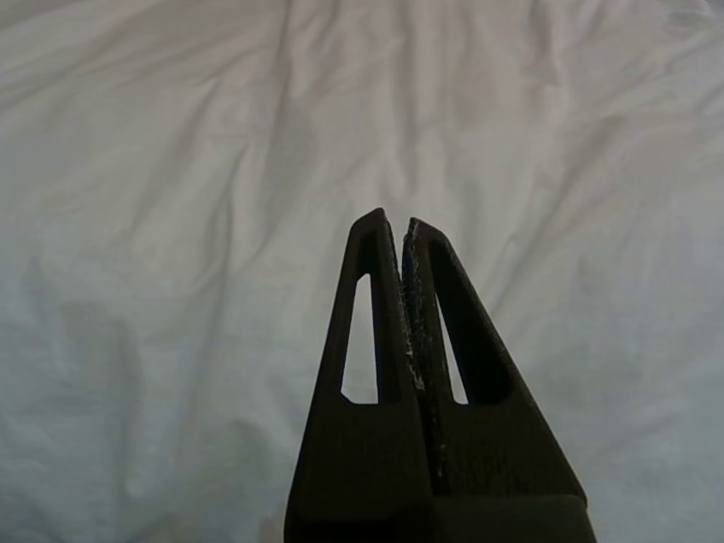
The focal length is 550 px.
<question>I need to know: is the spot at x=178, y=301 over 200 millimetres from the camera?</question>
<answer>Yes</answer>
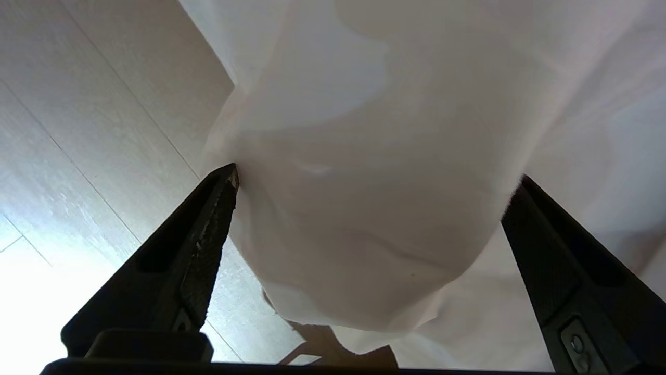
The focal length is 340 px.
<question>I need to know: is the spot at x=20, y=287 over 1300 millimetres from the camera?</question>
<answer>No</answer>
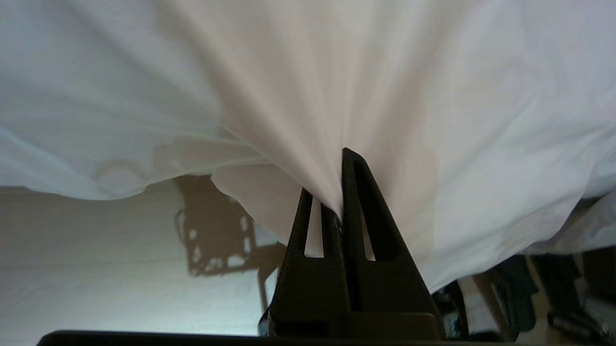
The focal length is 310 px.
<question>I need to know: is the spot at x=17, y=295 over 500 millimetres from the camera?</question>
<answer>Yes</answer>
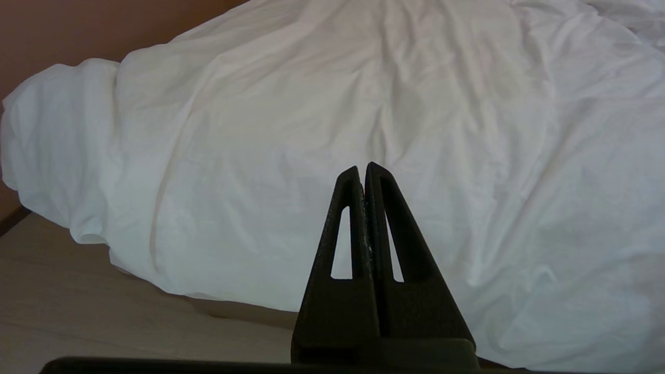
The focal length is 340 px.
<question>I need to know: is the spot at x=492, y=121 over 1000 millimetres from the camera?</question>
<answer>No</answer>
